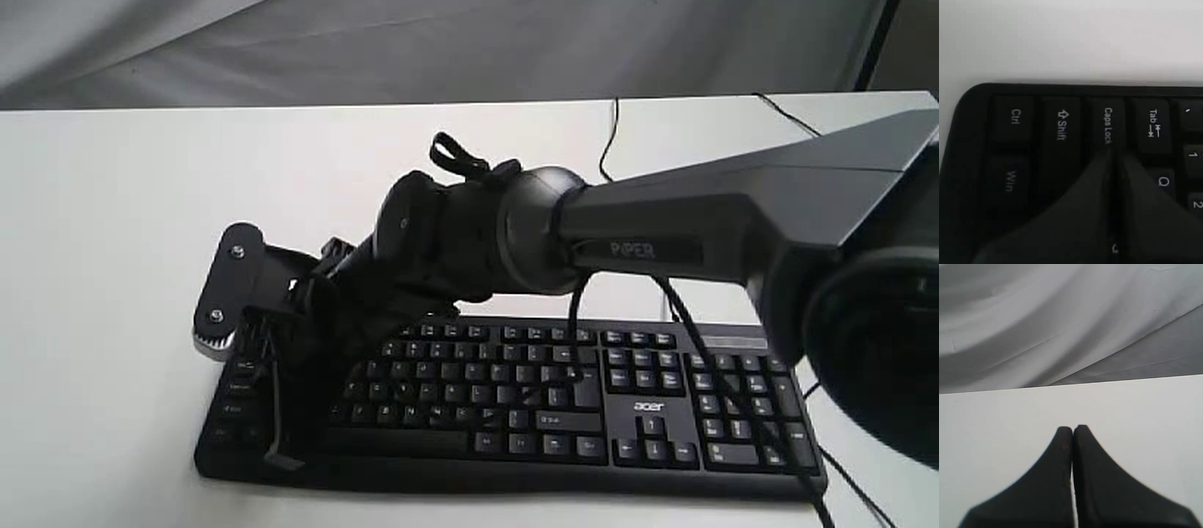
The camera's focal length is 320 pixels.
The in-plane displacement between the gripper axis and the keyboard at (1059, 125) amounts to 2.2 centimetres left and 1.8 centimetres up.
The keyboard at (1059, 125) lies ahead of the gripper tips, along the gripper axis, by 1.6 centimetres.
